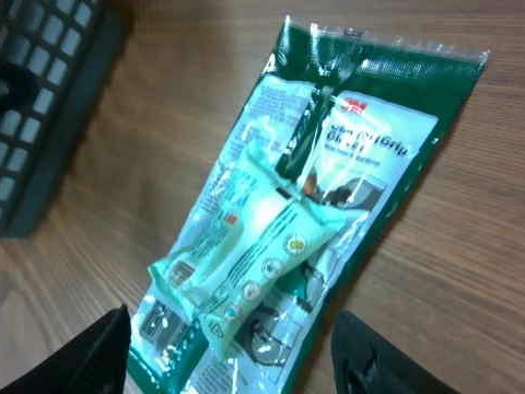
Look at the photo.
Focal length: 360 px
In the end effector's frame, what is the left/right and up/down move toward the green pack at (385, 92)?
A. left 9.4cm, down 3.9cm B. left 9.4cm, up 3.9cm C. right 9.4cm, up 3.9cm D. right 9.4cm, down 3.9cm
C.
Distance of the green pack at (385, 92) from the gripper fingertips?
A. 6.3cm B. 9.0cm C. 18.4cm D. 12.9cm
C.
